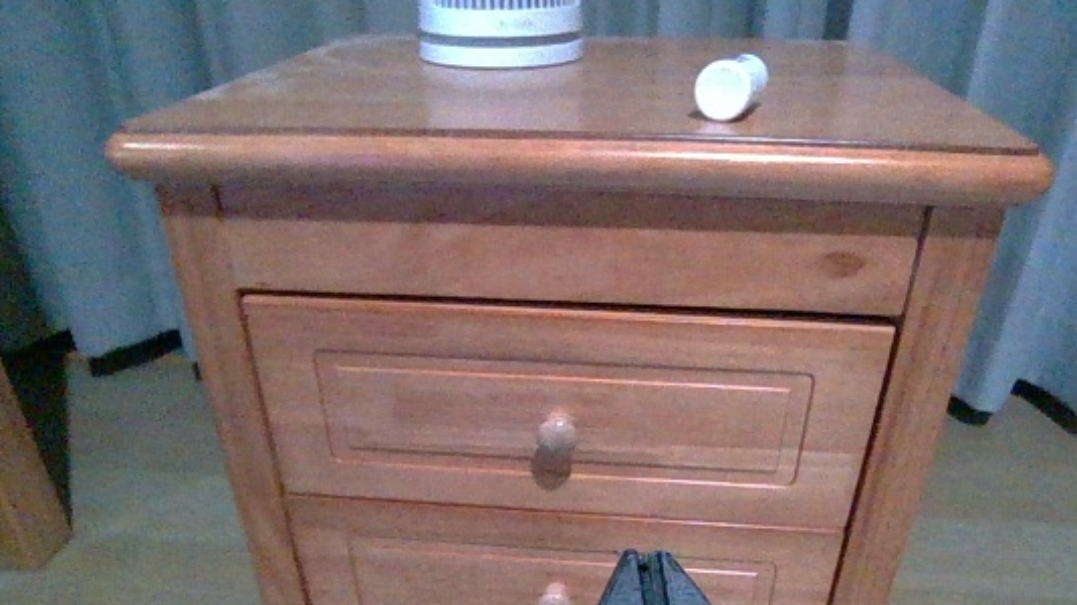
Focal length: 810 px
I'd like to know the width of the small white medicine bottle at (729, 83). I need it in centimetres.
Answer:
Around 3.0 cm, I'd say.
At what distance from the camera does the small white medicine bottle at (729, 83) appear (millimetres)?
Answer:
426 mm.
